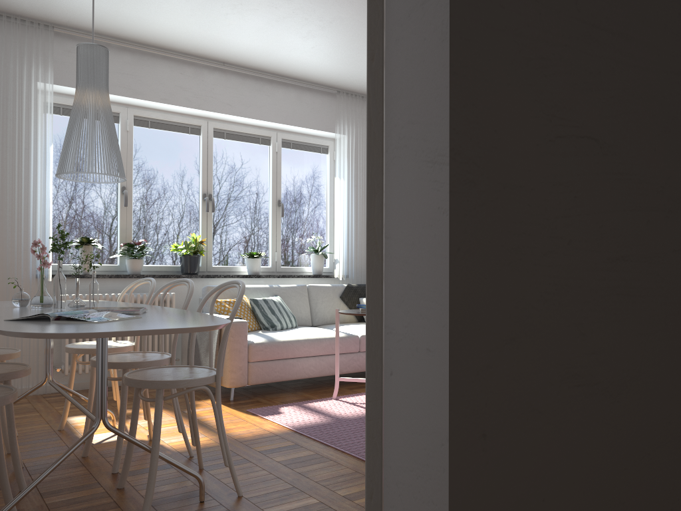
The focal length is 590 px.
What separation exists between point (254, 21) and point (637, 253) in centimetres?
436

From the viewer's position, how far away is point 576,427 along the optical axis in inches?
28.0

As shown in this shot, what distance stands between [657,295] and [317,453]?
254 centimetres

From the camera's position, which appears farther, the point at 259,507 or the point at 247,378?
the point at 247,378

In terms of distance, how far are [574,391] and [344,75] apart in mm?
5509

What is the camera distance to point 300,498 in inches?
98.2

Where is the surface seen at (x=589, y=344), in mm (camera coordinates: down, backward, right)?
(97, -729, 308)

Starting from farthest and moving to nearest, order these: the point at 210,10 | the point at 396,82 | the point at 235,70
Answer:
1. the point at 235,70
2. the point at 210,10
3. the point at 396,82

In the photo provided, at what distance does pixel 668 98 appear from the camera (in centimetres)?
85

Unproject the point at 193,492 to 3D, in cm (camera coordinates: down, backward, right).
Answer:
(98, -256, -64)

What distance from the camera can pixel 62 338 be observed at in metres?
1.76

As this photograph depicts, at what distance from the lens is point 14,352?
3.19 meters

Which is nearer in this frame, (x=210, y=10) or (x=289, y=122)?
(x=210, y=10)

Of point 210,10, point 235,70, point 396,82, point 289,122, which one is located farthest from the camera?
point 289,122

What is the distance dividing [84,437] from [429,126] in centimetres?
213

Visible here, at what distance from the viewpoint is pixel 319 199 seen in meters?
6.47

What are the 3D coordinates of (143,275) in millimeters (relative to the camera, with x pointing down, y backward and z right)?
(80, -5064, -1693)

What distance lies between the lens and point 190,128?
5.60 m

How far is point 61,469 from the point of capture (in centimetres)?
285

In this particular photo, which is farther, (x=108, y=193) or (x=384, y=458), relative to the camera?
(x=108, y=193)

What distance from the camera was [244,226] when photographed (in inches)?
234

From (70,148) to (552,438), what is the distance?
2.42 meters

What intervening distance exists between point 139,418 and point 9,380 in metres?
1.39
